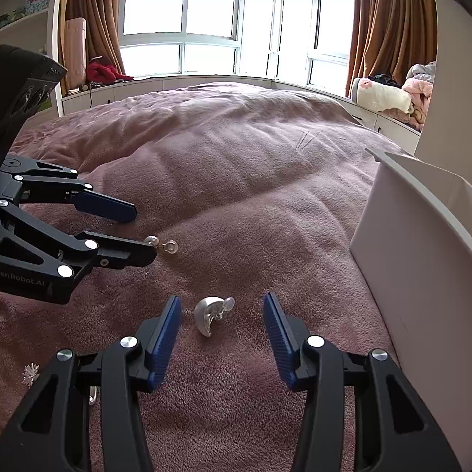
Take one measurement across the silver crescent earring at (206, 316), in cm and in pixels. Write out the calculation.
Physical size ≈ 2.4 cm
Endpoints: (197, 328), (221, 298)
Size in pixels = sqrt((221 - 197)^2 + (328 - 298)^2) = 38 px
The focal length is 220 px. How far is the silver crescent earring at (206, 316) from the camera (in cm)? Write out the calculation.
Depth = focal length * physical size / size in pixels = 220 * 2.4 / 38 = 13.9 cm
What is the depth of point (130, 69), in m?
1.466
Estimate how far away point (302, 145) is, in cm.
30.7
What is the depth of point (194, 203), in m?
0.202
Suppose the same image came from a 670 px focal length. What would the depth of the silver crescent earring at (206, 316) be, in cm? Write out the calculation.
Depth = focal length * physical size / size in pixels = 670 * 2.4 / 38 = 42.3 cm
